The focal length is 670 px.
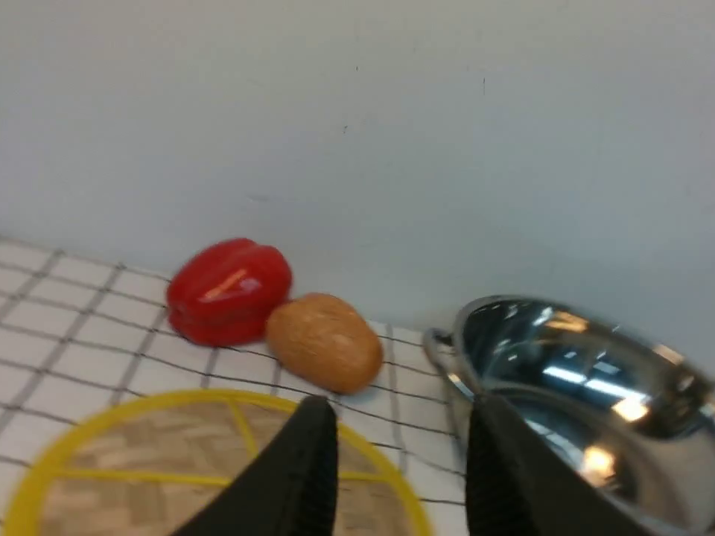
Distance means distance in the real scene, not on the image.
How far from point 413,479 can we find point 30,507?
221mm

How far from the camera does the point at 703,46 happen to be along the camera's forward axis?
540 mm

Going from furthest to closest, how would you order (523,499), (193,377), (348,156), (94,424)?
1. (348,156)
2. (193,377)
3. (94,424)
4. (523,499)

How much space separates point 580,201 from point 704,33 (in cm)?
16.4

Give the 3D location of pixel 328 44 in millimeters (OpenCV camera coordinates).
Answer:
(-22, -169, 514)

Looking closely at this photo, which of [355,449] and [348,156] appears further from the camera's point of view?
[348,156]

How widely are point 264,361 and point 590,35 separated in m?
0.360

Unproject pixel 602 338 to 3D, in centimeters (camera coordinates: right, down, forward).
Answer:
(21.2, 6.1, 57.1)

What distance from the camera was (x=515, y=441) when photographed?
0.095m

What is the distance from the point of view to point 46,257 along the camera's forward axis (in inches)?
21.58

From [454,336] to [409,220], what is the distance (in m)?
0.153

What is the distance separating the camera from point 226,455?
1.168ft

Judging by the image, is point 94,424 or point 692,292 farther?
point 692,292

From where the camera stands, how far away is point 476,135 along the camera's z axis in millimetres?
556

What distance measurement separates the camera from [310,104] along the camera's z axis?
533 millimetres

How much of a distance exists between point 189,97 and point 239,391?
23.3 cm

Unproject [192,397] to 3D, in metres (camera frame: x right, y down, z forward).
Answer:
(-0.100, 0.079, 0.413)

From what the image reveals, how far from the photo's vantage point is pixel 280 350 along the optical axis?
1.602ft

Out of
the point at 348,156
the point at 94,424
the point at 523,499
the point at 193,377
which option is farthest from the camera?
the point at 348,156

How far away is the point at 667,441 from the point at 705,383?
0.063m

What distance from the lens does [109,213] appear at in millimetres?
557

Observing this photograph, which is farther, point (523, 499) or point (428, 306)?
point (428, 306)

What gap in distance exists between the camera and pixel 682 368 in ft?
1.840
